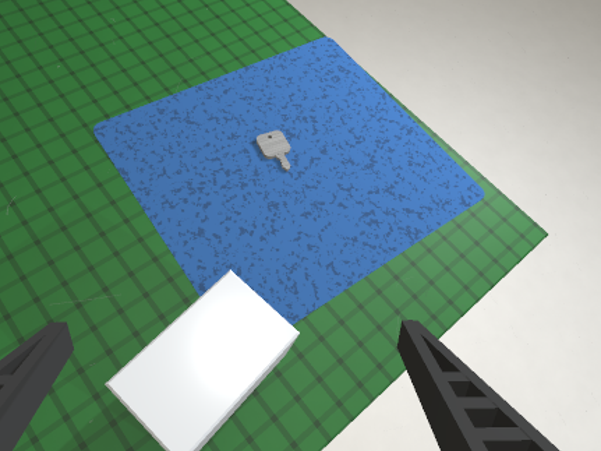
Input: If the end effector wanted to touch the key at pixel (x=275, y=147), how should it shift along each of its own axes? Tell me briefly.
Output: Go 0.7 inches to the right, 0.1 inches up and 11.0 inches forward.
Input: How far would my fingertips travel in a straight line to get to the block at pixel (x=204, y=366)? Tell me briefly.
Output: Approximately 4.2 inches.
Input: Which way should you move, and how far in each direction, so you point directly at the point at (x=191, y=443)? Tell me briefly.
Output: 1.2 inches to the left and 3.9 inches down, then it's aligned.
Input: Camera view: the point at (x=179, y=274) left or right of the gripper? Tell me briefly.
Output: Left, as far as I can tell.
